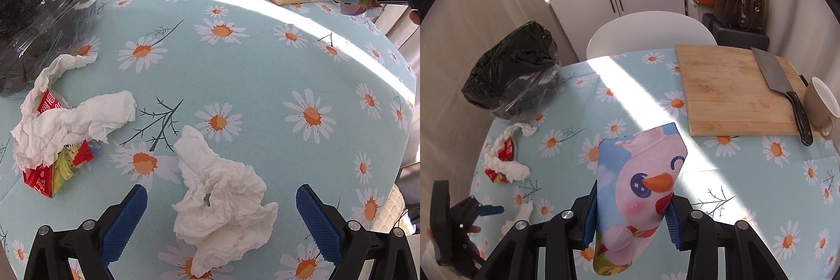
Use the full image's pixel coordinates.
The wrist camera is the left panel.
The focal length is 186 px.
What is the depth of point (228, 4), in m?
0.25
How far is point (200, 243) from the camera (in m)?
0.11
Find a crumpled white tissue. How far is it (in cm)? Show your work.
Location: (221, 204)
Edge pixels: (173, 208), (257, 174)
Span in pixels = √((257 − 173)² + (208 − 174)²) = 91 px
Physical span ≈ 5.9 cm
Depth = focal length × physical span / span in pixels = 186 × 5.9 / 91 = 12.1 cm
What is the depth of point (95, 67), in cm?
17.9
